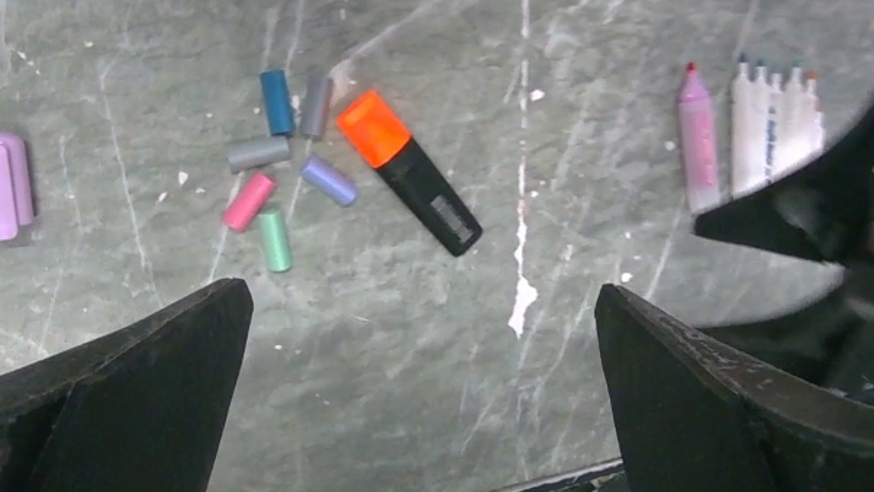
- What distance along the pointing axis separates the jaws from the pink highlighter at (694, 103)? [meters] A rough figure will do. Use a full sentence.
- The pink highlighter at (694, 103) lies ahead of the gripper tips, along the gripper axis, by 0.24 meters.
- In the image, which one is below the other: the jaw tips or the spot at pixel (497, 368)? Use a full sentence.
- In the image, the spot at pixel (497, 368) is below the jaw tips.
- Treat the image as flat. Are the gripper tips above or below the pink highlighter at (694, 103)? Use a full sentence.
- The gripper tips appear below the pink highlighter at (694, 103) in the image.
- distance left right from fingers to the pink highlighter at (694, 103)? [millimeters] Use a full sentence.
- Taken left-right from the claw, the pink highlighter at (694, 103) is located 168 millimeters right.
